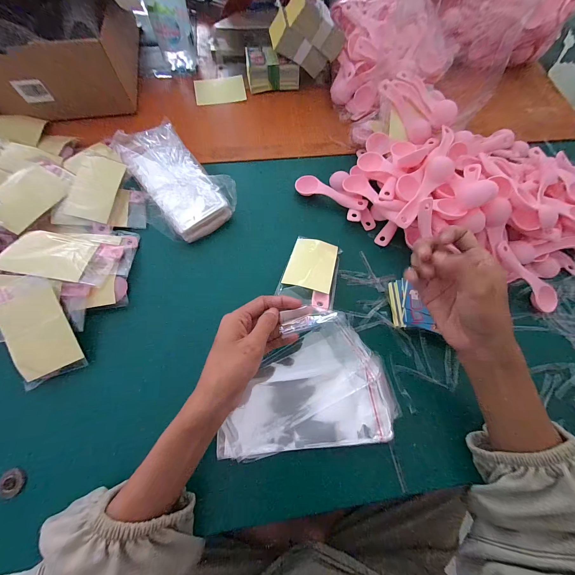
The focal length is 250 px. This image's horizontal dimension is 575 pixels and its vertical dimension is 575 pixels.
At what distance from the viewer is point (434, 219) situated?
343 mm

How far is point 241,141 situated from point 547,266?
51.4 cm

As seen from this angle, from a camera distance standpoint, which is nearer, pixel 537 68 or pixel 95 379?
pixel 95 379

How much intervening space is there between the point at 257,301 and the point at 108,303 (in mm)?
200

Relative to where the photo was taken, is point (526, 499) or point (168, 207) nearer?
point (526, 499)

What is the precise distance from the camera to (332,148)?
438 millimetres

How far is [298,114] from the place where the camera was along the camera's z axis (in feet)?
1.53

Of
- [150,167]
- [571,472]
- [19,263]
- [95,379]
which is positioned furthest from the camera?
[150,167]

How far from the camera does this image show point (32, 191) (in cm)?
32.9

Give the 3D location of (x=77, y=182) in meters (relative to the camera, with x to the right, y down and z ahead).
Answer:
(-0.290, -0.145, 0.350)

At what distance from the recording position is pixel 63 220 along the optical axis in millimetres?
343

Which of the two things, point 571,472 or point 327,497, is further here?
point 327,497

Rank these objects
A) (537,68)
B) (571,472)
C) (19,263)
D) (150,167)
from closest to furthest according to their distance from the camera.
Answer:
1. (571,472)
2. (19,263)
3. (150,167)
4. (537,68)

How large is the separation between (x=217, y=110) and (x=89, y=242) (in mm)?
331

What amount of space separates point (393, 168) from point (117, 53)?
21.65 inches

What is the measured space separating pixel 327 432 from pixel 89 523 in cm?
21.5

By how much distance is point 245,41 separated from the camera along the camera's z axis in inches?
20.88

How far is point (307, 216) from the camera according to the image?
1.319 ft

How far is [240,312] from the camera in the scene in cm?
25.2

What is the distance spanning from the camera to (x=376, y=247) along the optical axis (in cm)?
37.6

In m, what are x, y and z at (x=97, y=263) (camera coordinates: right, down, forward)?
(-0.237, -0.030, 0.317)

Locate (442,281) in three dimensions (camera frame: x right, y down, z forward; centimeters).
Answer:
(15.5, -0.6, 25.4)

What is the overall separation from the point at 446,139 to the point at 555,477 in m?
0.41
